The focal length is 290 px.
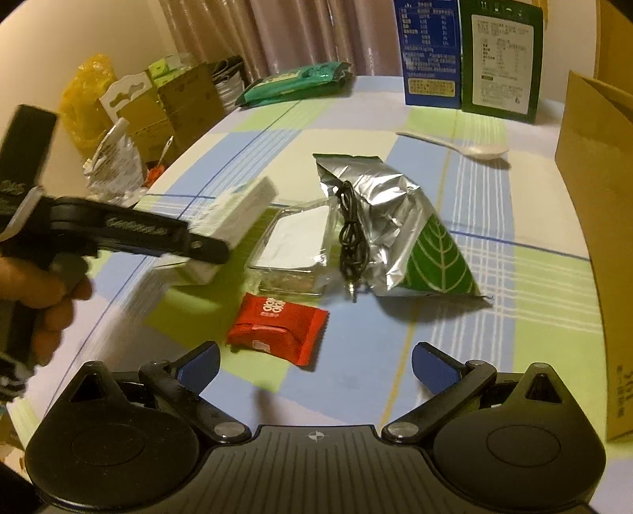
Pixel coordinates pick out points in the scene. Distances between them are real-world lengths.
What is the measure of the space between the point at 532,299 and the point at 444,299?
0.245 ft

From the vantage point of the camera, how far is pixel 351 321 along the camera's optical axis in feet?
0.68

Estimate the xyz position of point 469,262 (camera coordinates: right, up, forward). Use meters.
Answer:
(0.124, 0.009, 0.216)

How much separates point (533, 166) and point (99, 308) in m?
0.54

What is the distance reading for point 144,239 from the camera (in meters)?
0.15

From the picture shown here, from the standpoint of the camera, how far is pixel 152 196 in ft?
1.29

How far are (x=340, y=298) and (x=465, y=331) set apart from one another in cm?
9.5

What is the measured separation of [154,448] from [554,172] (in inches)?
16.47

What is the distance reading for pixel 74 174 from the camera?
112.3 centimetres

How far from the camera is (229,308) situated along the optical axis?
0.770 ft

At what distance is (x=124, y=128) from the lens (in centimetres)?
83.2

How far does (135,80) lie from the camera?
1030 millimetres

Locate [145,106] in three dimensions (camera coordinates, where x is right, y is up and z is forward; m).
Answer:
(-0.646, 0.638, 0.863)

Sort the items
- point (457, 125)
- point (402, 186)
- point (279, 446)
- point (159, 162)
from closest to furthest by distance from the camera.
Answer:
point (279, 446) → point (402, 186) → point (457, 125) → point (159, 162)

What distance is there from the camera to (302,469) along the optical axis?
0.05 m

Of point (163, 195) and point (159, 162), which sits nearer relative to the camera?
point (163, 195)

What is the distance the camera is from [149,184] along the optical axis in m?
0.92

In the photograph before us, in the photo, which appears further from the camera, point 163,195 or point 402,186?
point 163,195

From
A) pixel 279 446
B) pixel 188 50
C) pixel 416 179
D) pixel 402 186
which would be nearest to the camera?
pixel 279 446

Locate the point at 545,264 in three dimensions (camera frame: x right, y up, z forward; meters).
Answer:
(0.195, 0.008, 0.195)

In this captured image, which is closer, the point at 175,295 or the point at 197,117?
the point at 175,295

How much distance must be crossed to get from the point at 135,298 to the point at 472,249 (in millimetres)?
323

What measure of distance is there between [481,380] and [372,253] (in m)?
0.14
